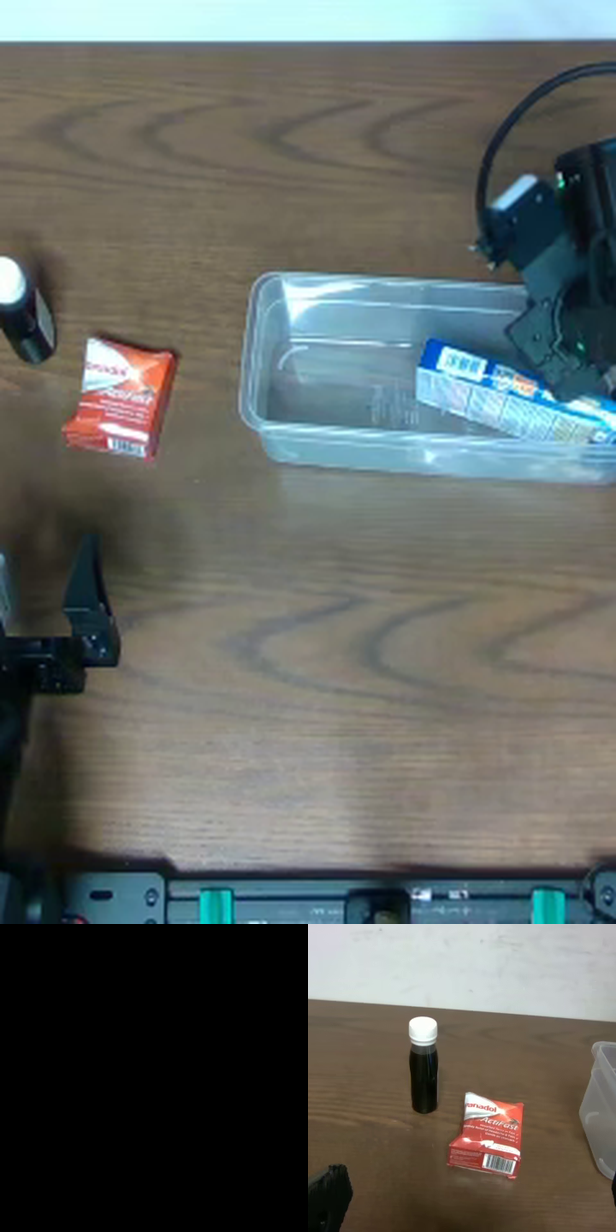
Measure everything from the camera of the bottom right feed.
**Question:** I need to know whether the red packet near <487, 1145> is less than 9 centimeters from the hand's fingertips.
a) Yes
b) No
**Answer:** b)

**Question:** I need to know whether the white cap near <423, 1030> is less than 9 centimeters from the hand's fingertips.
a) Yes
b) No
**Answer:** b)

